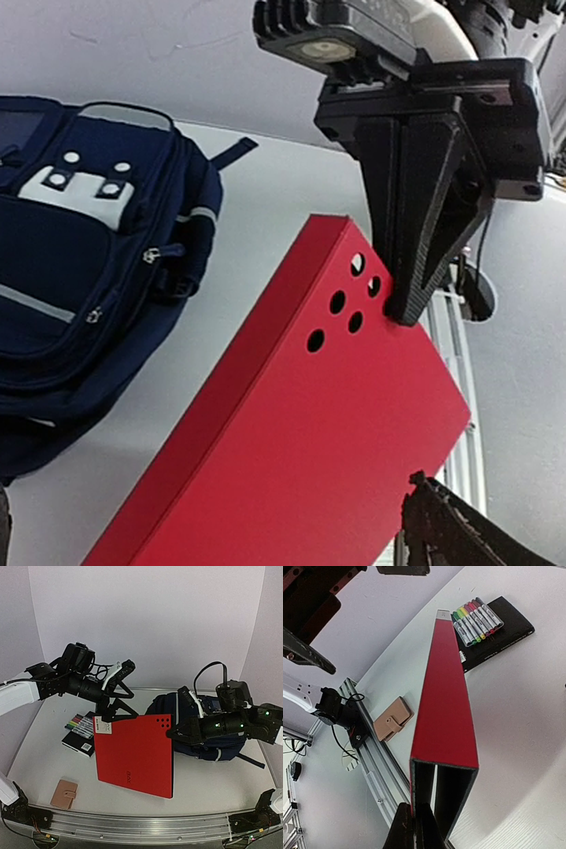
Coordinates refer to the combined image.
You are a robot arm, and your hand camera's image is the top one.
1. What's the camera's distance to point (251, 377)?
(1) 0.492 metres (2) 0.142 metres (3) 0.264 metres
(2)
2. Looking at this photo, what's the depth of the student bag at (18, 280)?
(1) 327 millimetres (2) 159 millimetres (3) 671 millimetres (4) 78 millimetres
(1)
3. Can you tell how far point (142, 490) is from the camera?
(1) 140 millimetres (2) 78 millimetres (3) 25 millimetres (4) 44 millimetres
(1)
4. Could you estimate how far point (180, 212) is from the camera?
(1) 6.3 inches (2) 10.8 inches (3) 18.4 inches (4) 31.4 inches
(3)
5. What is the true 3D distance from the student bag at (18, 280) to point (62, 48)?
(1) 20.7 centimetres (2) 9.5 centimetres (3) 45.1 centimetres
(3)
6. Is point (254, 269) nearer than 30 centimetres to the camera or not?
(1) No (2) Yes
(1)
